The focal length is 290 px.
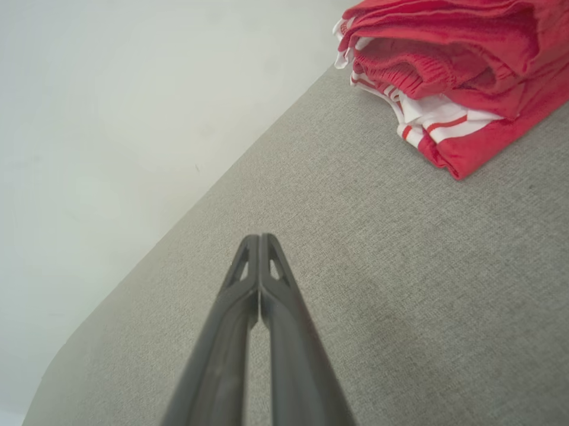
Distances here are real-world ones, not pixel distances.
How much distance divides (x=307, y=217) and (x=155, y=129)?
17.60 inches

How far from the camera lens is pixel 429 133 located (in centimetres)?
19.0

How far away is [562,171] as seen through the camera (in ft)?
0.51

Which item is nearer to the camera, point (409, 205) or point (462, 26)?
point (462, 26)

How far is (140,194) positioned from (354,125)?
500 millimetres

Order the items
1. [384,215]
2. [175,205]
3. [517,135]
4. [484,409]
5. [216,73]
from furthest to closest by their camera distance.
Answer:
[175,205] > [216,73] > [384,215] > [517,135] > [484,409]

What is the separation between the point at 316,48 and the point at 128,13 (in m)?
0.33

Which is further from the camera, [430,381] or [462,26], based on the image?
[462,26]

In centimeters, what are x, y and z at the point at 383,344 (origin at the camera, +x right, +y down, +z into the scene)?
(5.6, 7.5, 16.3)

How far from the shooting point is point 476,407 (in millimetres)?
124

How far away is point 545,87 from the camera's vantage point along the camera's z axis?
0.17 meters

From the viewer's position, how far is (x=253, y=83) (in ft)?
1.91

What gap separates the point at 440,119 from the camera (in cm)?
18.6

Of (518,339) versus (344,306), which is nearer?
(518,339)

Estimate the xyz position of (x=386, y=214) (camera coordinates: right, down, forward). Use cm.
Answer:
(7.2, 0.1, 21.0)

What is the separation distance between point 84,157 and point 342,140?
0.53 metres

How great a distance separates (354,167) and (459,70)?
4.22 inches

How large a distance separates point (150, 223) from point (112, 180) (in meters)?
0.12

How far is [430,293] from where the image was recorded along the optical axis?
16.2cm

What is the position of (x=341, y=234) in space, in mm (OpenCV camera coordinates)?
(44, 17, 227)

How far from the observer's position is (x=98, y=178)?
591mm

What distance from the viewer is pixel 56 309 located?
0.70m

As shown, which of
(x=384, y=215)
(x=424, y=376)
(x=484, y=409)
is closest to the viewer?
(x=484, y=409)
